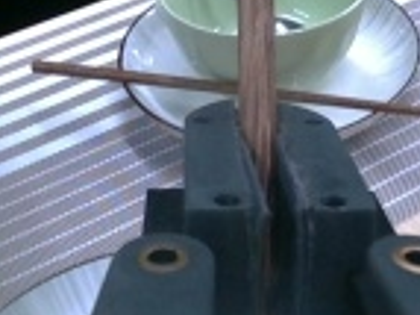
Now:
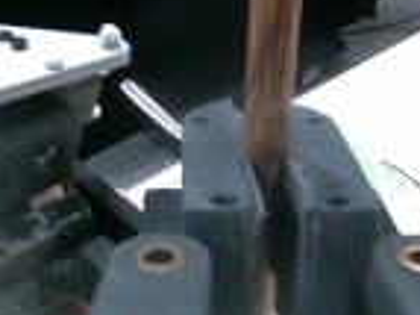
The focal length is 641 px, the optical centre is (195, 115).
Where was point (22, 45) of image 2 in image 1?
moved
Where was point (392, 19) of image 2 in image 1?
out of view
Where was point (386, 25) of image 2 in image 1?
out of view
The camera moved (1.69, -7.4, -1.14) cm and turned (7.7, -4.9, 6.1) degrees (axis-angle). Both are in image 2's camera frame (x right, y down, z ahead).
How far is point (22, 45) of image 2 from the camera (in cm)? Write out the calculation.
Match in image 1: it moved, so can't triangulate
Estimated depth ≈ 18.0 cm
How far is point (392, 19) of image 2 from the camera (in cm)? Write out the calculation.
Match in image 1: out of view, so can't triangulate
Estimated depth ≈ 178.5 cm
